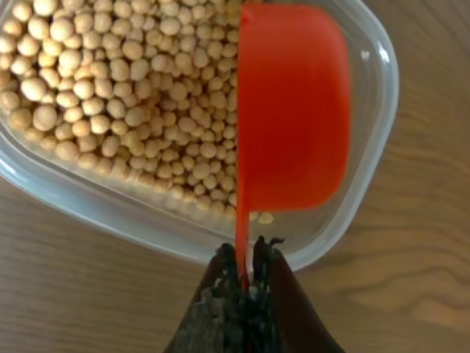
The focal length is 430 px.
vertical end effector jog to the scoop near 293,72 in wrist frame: 4.1 centimeters up.
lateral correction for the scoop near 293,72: Right.
